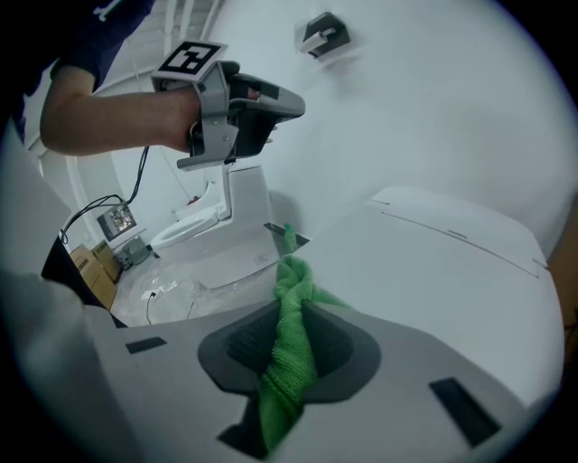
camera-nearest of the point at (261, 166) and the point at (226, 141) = the point at (226, 141)
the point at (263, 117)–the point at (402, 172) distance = 449 millimetres
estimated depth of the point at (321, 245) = 199 millimetres
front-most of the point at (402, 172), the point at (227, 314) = the point at (227, 314)
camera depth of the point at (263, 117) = 153 millimetres
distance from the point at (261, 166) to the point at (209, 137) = 612 millimetres
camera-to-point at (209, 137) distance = 116 millimetres
